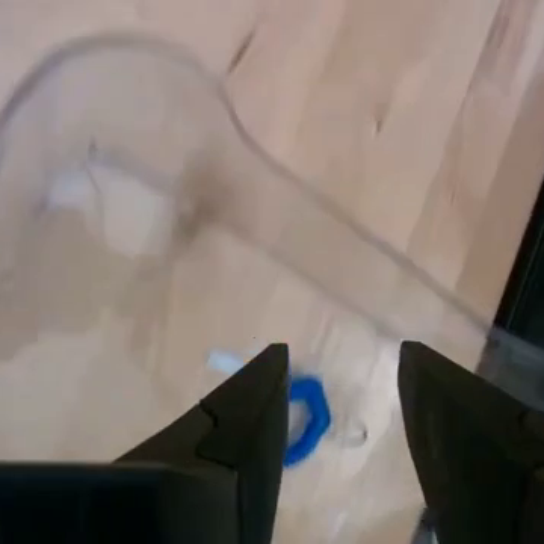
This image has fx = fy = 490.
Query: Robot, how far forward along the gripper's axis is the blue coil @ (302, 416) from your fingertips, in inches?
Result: 5.1 inches.
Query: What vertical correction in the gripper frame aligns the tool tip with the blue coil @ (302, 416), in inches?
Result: Down 4.2 inches.
